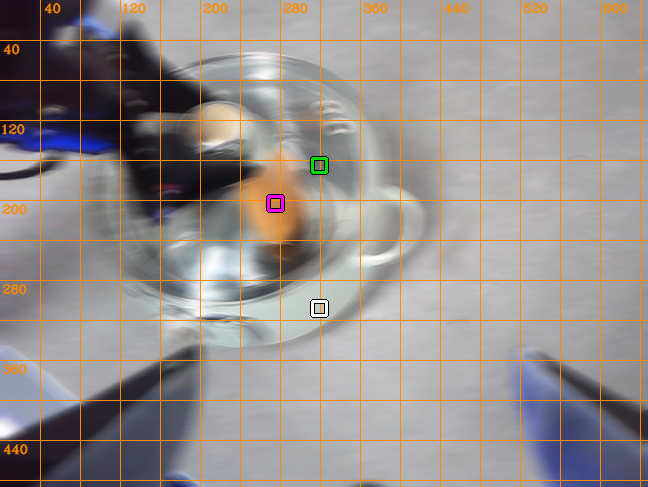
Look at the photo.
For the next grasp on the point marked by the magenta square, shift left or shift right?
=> Left!
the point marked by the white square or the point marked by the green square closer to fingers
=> It's the point marked by the white square.
